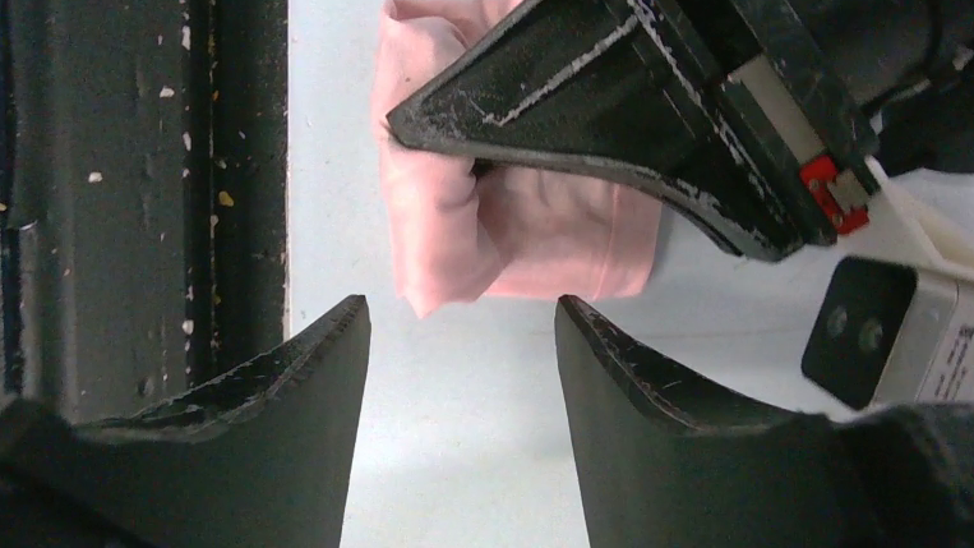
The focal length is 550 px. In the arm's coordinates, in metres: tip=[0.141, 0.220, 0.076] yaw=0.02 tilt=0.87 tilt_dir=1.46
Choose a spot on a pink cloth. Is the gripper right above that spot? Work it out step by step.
Pink cloth: pixel (529, 234)
Going straight down, the gripper lands at: (446, 292)
Offset right in the image ≈ 0.034 m
Offset up in the image ≈ 0.019 m
Image right, in the arm's axes = (cos(yaw), sin(yaw)) = (cos(0.02), sin(0.02)) = (1.000, 0.020)
Image up, in the arm's axes = (-sin(yaw), cos(yaw)) = (-0.020, 1.000)
Move = offset right * image right + offset up * image up = 0.034 * (1.000, 0.020) + 0.019 * (-0.020, 1.000) = (0.034, 0.020) m
New position = tip + move = (0.141, 0.220) + (0.034, 0.020) = (0.175, 0.240) m
Length of the move = sqrt(0.034^2 + 0.020^2) = 0.039 m
Lined up (within 0.02 m)? 0.039 >= 0.02, so no
